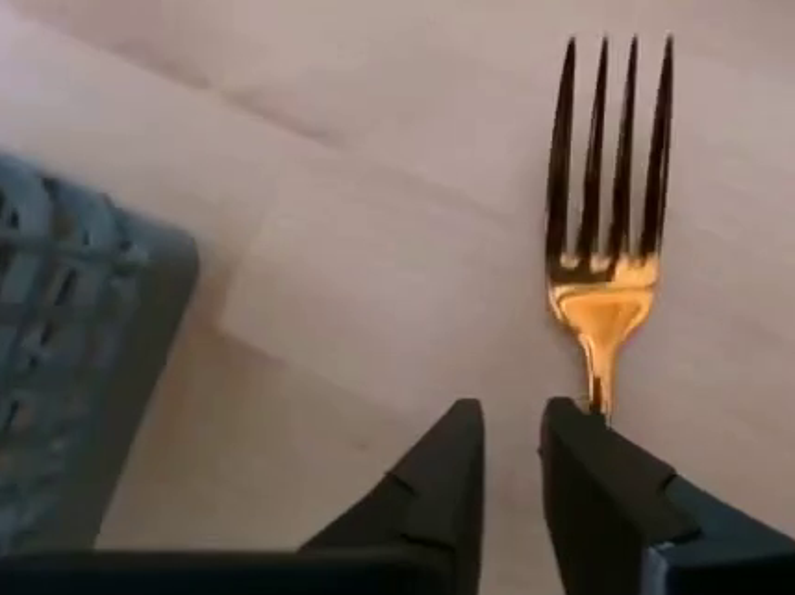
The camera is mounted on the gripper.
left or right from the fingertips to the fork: Right.
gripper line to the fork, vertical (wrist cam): 0.9 inches up.
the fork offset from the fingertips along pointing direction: 0.9 inches.
